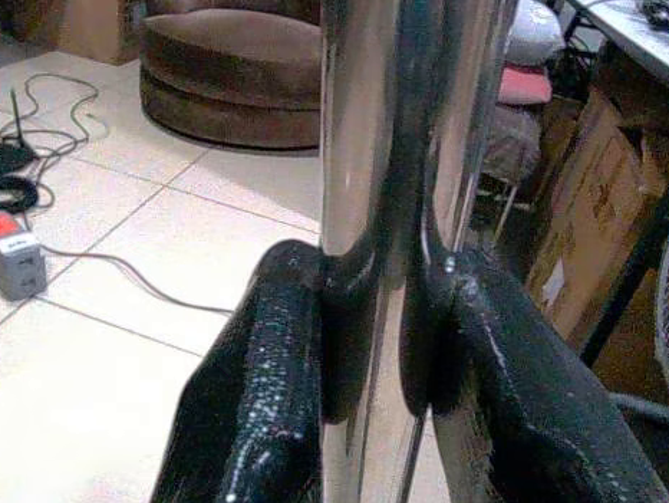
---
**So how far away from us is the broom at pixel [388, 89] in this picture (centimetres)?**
7.0cm

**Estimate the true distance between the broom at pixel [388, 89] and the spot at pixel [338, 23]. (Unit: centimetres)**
1.1cm

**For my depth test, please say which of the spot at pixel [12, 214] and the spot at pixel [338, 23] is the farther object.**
the spot at pixel [12, 214]

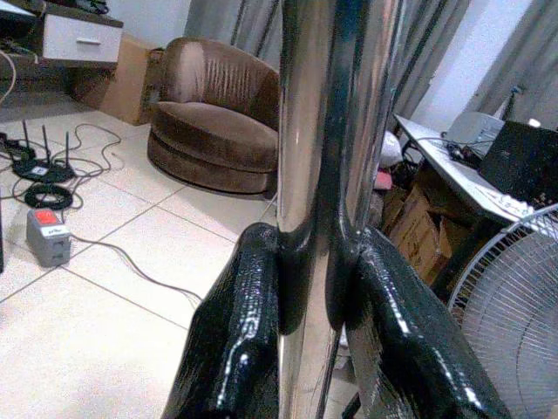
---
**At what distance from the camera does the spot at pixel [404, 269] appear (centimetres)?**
7.6cm

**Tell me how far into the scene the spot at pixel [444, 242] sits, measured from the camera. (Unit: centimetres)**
95.9cm

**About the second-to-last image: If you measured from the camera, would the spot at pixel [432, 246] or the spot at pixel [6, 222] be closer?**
the spot at pixel [432, 246]

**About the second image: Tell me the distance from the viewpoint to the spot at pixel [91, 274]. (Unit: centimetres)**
109.7cm

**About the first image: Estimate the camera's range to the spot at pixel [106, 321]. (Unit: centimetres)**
112.2cm

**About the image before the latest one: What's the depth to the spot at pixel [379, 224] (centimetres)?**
7.6cm

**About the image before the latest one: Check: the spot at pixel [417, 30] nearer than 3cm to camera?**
no

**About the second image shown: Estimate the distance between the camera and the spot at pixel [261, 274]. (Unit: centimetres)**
7.4cm

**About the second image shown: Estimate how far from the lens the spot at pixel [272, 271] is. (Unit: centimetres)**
7.6cm

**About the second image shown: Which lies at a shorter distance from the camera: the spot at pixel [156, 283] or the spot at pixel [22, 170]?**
the spot at pixel [156, 283]

